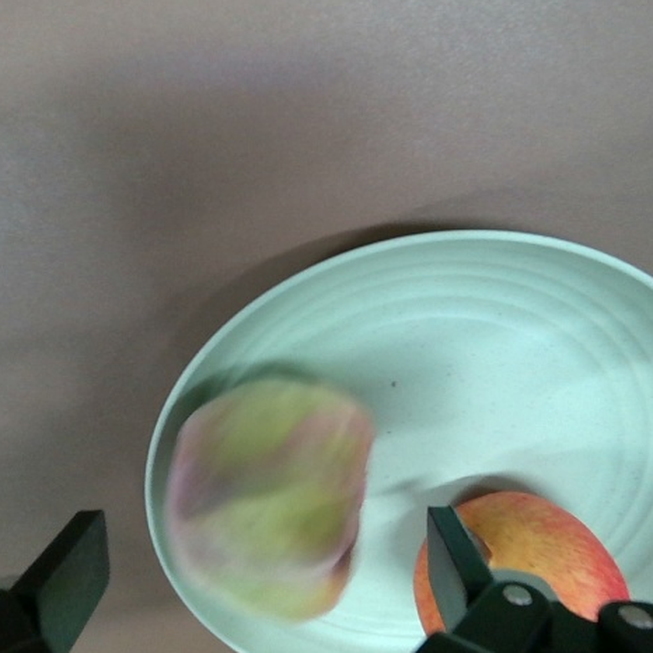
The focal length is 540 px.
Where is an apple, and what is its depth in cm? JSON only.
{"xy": [269, 460], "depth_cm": 16.1}
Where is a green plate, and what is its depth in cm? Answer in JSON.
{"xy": [516, 360], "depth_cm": 19.9}
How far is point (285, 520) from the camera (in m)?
0.154
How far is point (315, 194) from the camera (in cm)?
18.0
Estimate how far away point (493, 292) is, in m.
0.184
